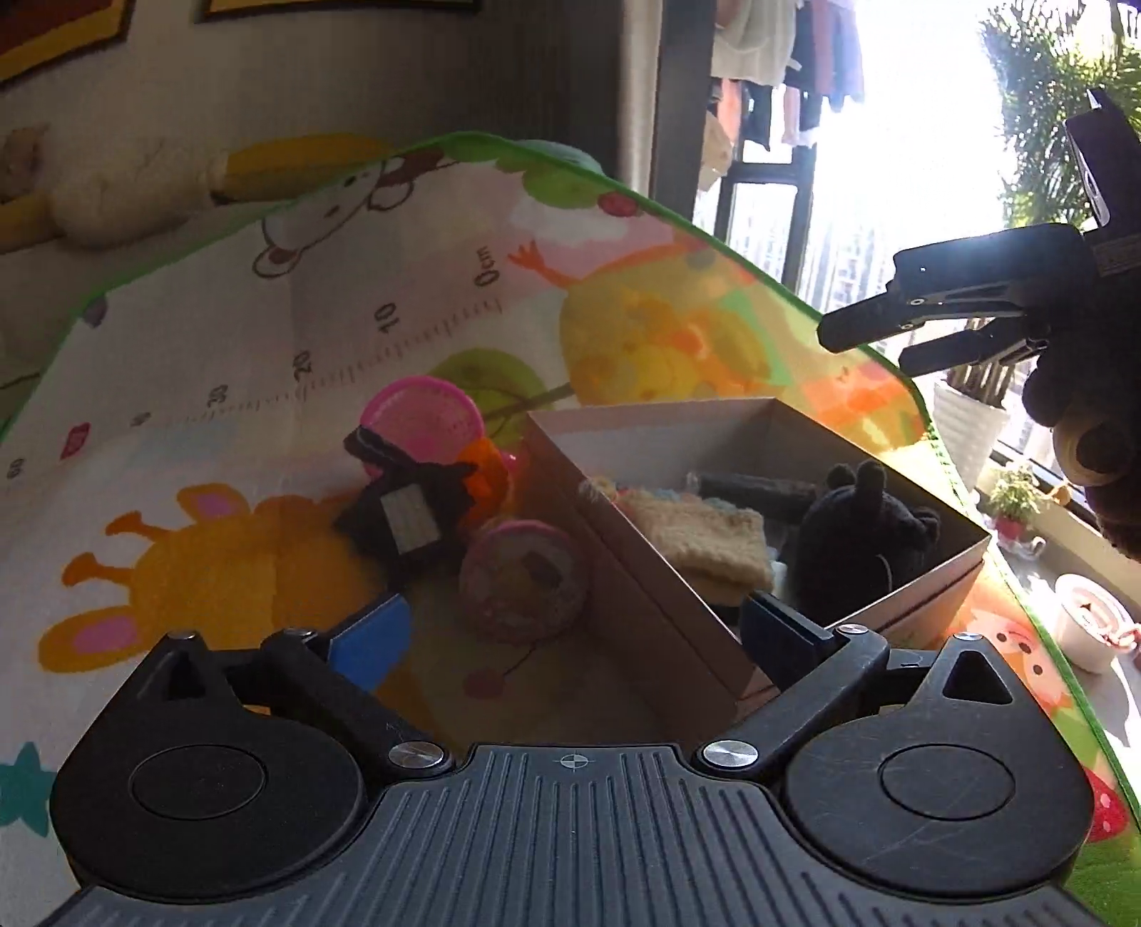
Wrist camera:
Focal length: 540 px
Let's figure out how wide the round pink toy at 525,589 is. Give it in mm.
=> 56 mm
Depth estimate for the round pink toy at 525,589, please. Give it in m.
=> Somewhere near 0.223 m.
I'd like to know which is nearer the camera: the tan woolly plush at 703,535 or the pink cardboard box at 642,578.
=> Closer: the pink cardboard box
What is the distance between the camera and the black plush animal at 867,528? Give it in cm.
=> Its depth is about 21.7 cm.
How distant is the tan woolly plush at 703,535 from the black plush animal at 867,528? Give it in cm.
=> It's about 8.0 cm.
